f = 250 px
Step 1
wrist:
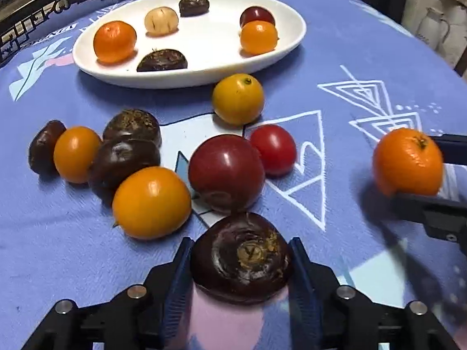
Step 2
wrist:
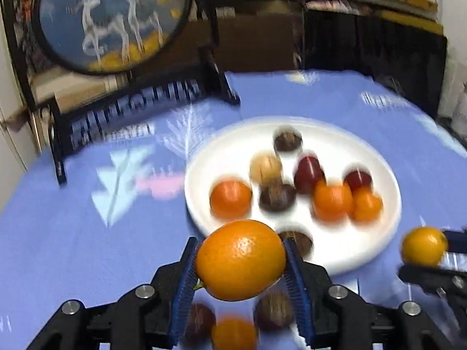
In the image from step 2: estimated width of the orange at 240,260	3.9 cm.
